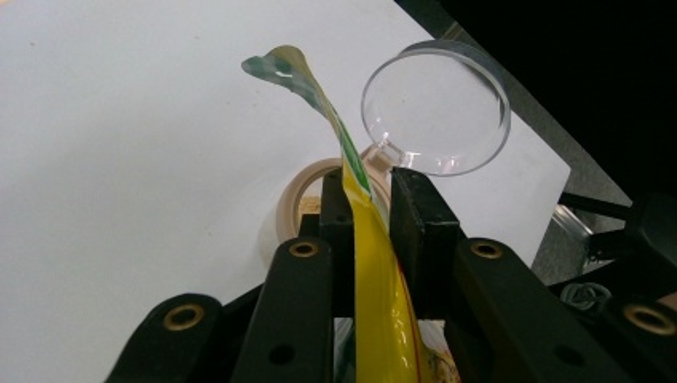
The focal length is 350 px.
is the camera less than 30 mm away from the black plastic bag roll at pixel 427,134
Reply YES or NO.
I'd need a view that shows the black plastic bag roll, and this one doesn't.
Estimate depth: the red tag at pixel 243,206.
I can't spot any red tag.
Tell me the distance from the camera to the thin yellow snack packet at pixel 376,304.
About 76 mm from the camera.
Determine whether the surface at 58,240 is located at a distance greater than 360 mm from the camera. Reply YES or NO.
NO
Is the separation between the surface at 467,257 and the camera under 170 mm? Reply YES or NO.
YES
